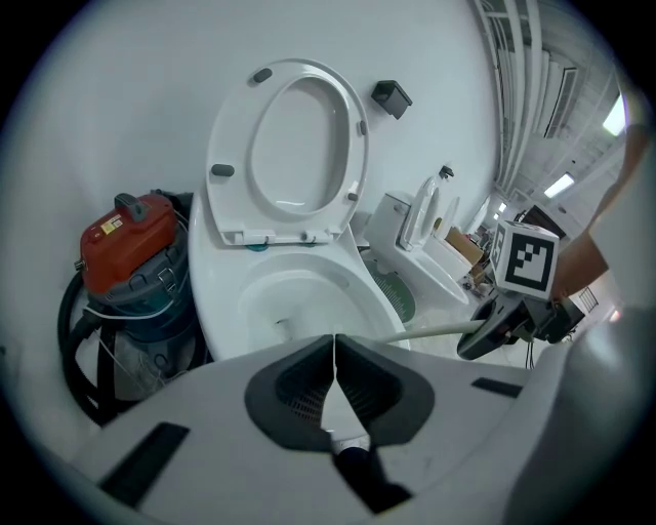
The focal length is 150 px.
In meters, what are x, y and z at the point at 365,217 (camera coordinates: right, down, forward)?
(0.254, -0.317, 1.096)

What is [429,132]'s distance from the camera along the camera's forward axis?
2.708 ft

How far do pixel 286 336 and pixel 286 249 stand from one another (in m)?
0.293

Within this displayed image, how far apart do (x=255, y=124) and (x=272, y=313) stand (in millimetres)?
444

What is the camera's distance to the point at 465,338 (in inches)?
6.67

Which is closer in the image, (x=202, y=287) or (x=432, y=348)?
(x=202, y=287)

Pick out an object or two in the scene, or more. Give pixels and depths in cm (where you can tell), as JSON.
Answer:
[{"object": "bowl", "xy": [296, 291], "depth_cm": 43.6}, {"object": "brush handle", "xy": [431, 329]}]

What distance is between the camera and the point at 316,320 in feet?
1.470

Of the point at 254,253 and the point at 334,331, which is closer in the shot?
the point at 254,253

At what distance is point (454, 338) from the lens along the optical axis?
1025mm

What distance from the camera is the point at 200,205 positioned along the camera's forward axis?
0.703 feet

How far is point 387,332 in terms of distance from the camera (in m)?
0.322

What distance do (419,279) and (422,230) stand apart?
37.6 cm

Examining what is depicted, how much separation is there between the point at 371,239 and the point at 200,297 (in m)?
0.851

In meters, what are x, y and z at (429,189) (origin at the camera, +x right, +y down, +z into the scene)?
(0.512, -0.372, 0.677)

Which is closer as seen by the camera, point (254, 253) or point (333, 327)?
point (254, 253)

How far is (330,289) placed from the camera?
0.451m

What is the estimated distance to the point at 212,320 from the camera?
7.06 inches
